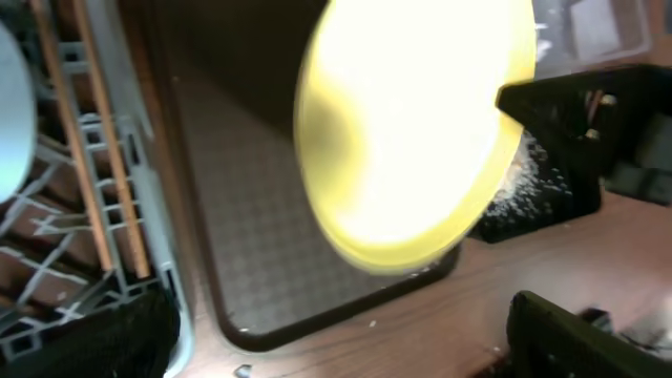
<question>Relative to where the yellow plate at pixel (x=406, y=138) is, is the dark brown serving tray at pixel (x=286, y=287) farther from the lens or closer to it?</question>
<answer>farther</answer>
<question>Answer down or up: on screen, which way is the yellow plate at pixel (x=406, y=138) from the dark brown serving tray at pixel (x=286, y=287)?</question>
<answer>up</answer>
<question>Taking the dark brown serving tray at pixel (x=286, y=287) as the reference point, is the yellow plate at pixel (x=406, y=138) to the right or to the left in the picture?</question>
<answer>right</answer>
